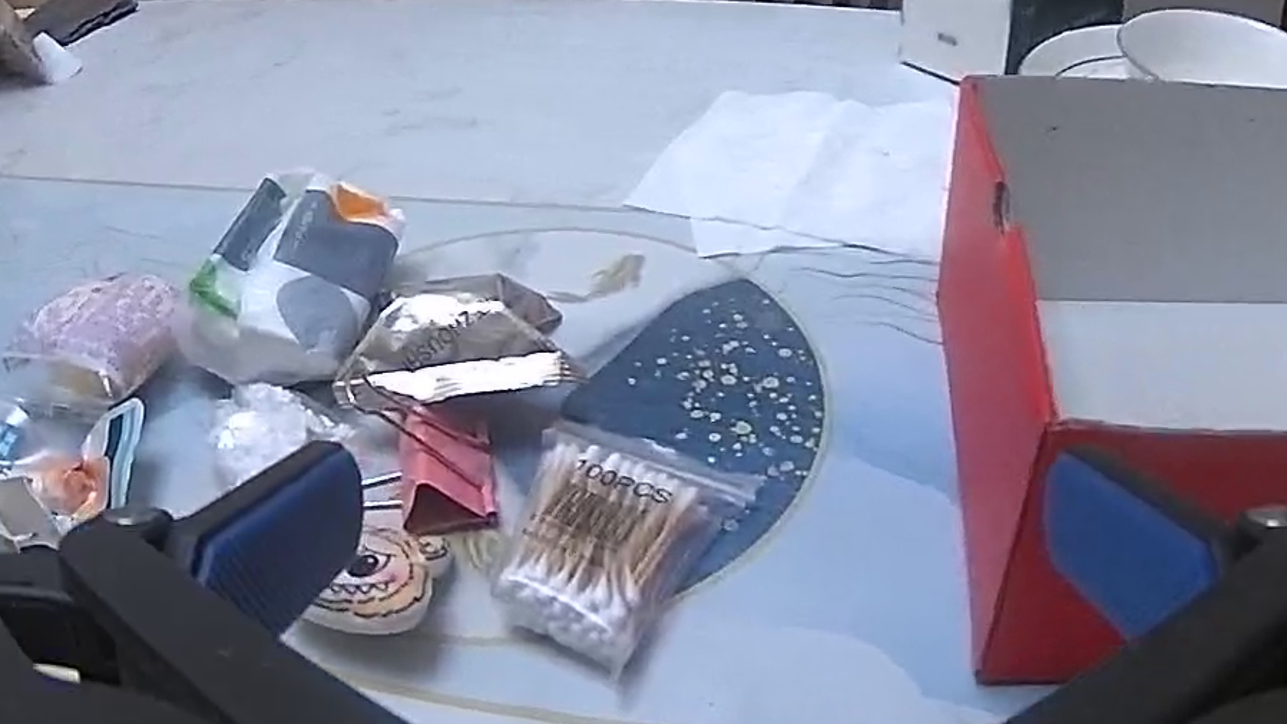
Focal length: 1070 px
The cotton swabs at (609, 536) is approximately 5.6 cm in width.
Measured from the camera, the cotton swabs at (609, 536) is 32.7 cm away.
